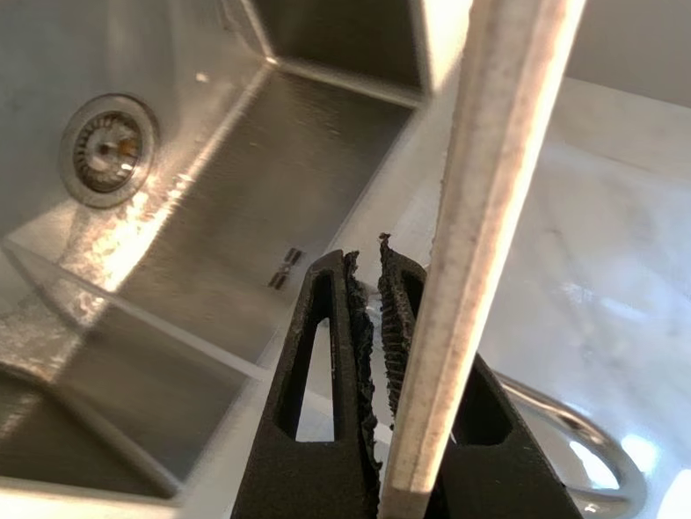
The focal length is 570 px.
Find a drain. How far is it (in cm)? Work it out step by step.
Position in the image: (107, 148)
Opposite edges: (99, 207), (115, 94)
Size in the image = sqrt((115 - 99)**2 + (207 - 94)**2) = 114 px
Real size ~ 11.3 cm
Depth = focal length * real size / size in the image = 570 * 11.3 / 114 = 56.5 cm
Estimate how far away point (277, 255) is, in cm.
61.2
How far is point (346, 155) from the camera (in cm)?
64.3
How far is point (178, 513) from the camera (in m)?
0.517
